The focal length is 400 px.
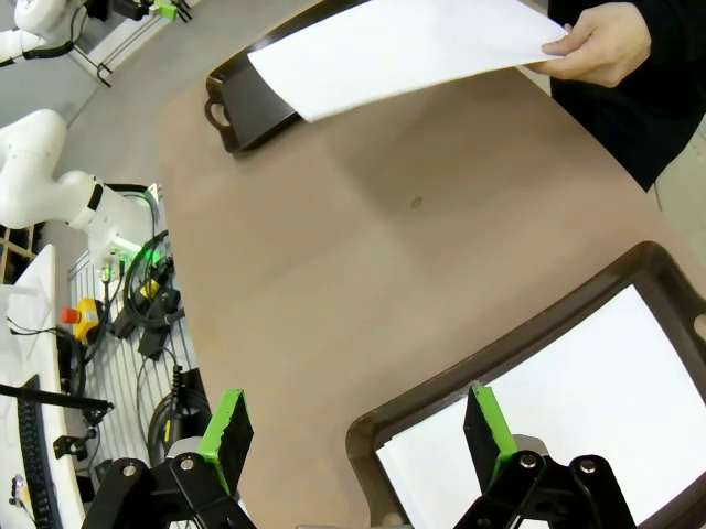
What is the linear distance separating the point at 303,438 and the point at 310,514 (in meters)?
0.09

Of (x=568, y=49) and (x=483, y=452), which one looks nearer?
(x=483, y=452)

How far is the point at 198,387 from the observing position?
0.66 meters

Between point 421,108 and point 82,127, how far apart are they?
3.98 meters

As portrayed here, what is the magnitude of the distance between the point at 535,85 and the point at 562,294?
0.996 feet

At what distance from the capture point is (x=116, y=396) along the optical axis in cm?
72.9

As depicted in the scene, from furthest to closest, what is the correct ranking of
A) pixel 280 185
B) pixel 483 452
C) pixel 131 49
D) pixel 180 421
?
pixel 131 49 > pixel 180 421 > pixel 280 185 > pixel 483 452

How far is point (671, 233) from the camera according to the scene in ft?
1.13

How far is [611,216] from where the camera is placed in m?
0.38

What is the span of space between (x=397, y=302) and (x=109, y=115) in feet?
11.85

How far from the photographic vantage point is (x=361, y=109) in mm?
558

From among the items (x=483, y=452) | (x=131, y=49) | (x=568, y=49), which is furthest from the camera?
(x=131, y=49)

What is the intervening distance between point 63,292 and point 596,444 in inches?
48.73

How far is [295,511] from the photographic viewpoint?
0.39 m

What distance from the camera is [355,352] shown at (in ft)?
1.42

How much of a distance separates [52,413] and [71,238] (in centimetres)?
213.4

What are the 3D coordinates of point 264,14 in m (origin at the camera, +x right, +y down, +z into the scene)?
(-0.681, -1.968, 2.476)

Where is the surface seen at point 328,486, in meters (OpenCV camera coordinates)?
(-0.029, 0.227, 0.390)

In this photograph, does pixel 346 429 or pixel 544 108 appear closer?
pixel 346 429

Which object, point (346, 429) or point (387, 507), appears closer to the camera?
point (387, 507)

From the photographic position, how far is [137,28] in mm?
3129

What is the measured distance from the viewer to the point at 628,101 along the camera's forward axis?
491 millimetres

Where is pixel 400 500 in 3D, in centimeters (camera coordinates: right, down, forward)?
(4.6, 22.4, 35.4)
